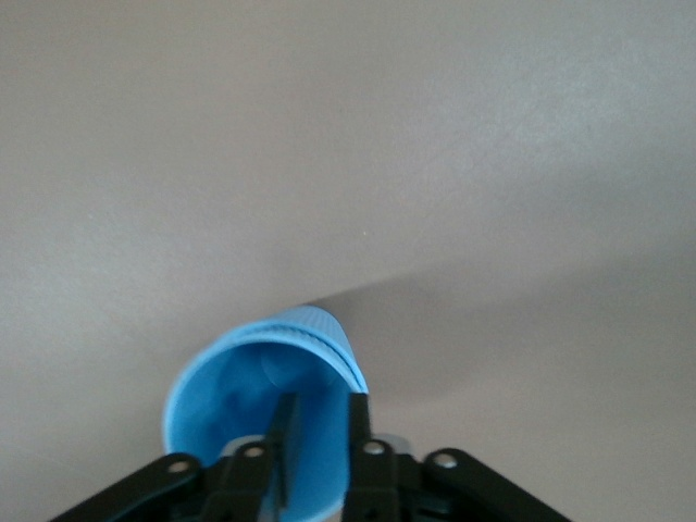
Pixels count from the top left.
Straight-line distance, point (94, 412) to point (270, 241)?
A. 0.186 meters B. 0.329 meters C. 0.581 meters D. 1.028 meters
A. 0.186 meters
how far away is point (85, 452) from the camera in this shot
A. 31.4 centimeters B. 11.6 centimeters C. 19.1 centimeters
A. 31.4 centimeters
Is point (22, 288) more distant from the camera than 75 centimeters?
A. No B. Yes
A. No
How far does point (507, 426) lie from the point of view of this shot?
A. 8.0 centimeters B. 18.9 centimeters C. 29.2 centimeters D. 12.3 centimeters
C. 29.2 centimeters
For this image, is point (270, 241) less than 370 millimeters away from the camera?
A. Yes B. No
A. Yes
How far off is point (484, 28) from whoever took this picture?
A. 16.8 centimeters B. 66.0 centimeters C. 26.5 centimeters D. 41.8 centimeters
C. 26.5 centimeters
